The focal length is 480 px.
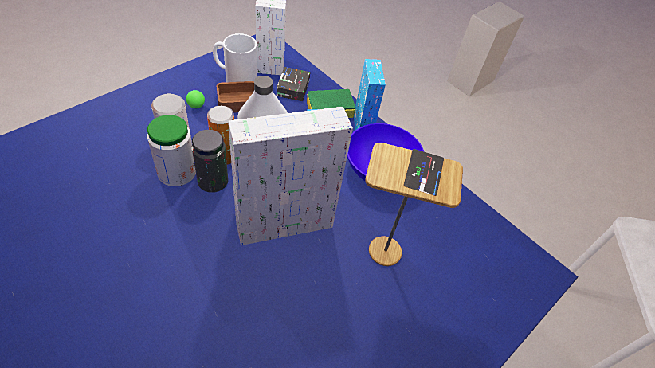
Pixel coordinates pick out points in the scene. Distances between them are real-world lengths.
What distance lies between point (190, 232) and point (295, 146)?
0.33m

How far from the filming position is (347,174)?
1080 millimetres

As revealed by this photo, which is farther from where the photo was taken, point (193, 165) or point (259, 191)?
point (193, 165)

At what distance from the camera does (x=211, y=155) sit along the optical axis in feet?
3.02

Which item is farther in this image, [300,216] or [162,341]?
[300,216]

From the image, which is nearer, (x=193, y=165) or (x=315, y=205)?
(x=315, y=205)

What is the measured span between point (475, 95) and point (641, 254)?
4.450ft

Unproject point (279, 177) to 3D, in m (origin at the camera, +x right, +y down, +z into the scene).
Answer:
(-0.081, -0.011, 0.806)

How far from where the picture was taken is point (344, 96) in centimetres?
119.0

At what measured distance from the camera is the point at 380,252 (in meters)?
0.95

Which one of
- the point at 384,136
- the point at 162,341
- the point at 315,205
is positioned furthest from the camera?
the point at 384,136

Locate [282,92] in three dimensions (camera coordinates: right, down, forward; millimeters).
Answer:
(-113, -231, 1203)

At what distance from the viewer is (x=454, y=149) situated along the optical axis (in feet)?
7.79

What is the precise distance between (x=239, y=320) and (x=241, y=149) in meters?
0.32

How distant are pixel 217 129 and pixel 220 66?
32.2 centimetres

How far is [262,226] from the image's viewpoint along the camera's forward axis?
35.74 inches

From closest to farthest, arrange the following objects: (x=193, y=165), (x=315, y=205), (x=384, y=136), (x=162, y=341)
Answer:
(x=162, y=341) → (x=315, y=205) → (x=193, y=165) → (x=384, y=136)

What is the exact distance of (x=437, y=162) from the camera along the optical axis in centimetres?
78.5

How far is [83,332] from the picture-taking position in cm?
80.4

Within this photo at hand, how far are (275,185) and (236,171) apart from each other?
0.08 m

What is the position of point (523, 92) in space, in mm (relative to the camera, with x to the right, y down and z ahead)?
(1119, -520, 2717)

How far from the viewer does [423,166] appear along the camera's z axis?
77.7cm
